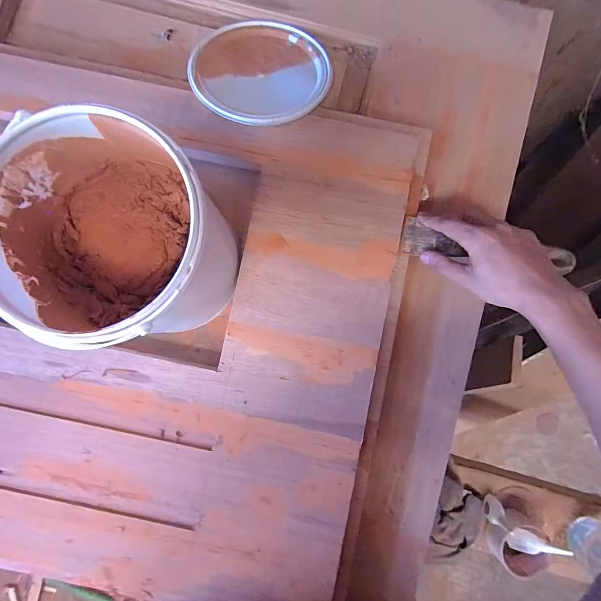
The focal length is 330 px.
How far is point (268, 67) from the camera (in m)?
0.42
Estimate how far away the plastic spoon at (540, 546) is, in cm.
54.4
